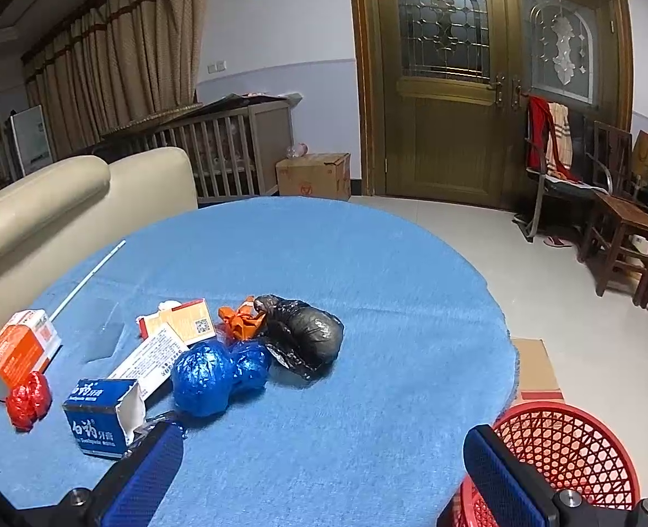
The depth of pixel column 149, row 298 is 51 cm.
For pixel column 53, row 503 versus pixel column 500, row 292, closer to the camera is pixel column 53, row 503.
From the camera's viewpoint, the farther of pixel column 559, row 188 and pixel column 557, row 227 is pixel column 557, row 227.
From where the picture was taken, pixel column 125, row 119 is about 292 cm away.
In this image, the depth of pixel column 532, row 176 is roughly 199 cm.
